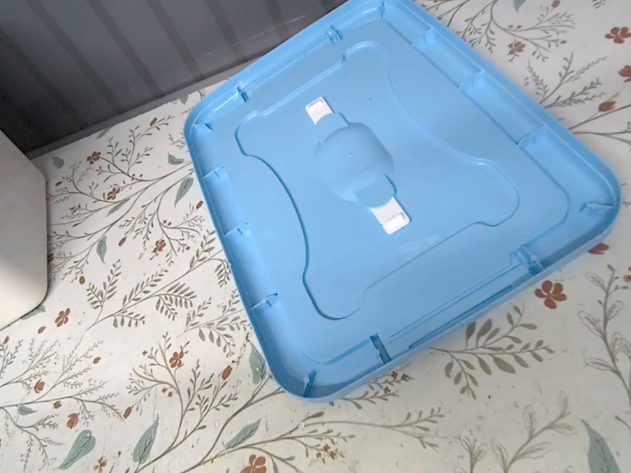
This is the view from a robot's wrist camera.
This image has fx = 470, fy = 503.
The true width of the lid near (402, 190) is 9.8 in.
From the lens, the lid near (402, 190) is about 13.9 in away.
